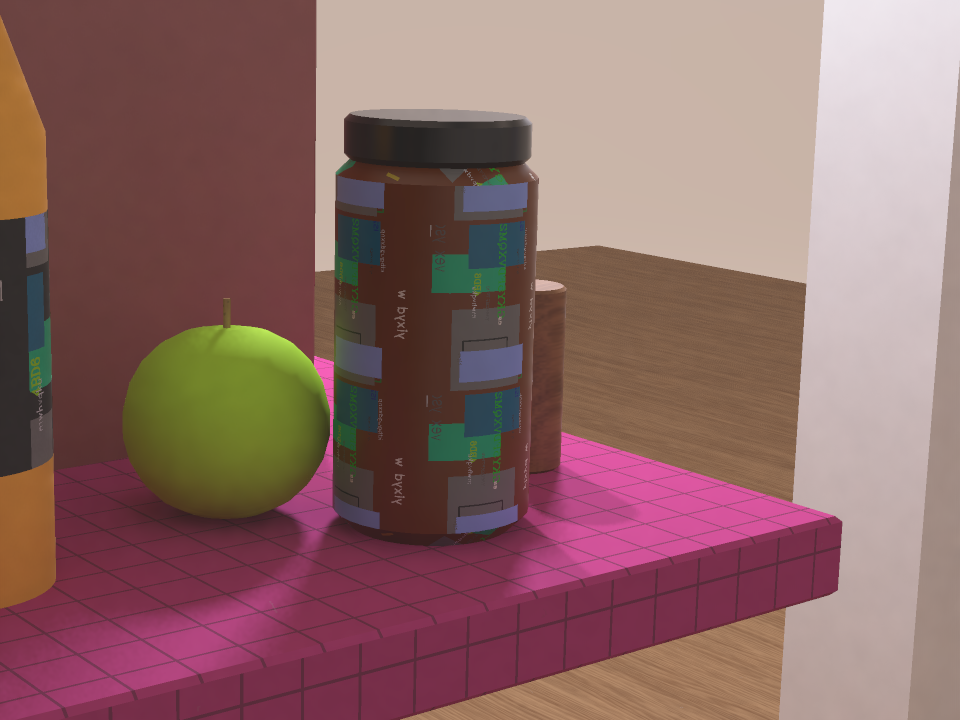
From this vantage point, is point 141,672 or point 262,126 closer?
point 141,672

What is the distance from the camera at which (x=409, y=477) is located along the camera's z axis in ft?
1.92

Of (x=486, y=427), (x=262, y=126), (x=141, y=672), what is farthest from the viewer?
(x=262, y=126)

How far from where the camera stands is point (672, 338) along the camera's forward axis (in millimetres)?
5212

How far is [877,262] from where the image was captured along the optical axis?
200.0cm

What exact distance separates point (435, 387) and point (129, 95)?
184mm

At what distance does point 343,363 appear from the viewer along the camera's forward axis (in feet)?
1.95

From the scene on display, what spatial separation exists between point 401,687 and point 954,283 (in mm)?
1536

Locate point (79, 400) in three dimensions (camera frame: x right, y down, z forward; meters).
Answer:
(-0.152, 0.015, 0.678)

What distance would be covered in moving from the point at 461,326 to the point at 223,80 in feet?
0.60

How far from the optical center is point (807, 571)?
63.6 centimetres

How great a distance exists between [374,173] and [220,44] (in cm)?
15.1

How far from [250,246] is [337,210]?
136 millimetres

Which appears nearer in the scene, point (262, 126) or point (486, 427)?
point (486, 427)

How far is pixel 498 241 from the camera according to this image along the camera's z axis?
0.58 meters

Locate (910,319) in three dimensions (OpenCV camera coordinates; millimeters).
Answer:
(477, -45, 1974)

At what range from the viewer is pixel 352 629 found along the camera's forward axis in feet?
1.70

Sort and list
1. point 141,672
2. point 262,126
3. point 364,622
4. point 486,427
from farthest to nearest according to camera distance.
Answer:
point 262,126
point 486,427
point 364,622
point 141,672

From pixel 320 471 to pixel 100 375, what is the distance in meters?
0.09

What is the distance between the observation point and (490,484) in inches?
23.33

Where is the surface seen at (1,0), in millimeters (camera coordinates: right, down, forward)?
(-169, -127, 630)

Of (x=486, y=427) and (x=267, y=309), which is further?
(x=267, y=309)

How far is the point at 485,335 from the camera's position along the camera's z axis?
58.0 centimetres
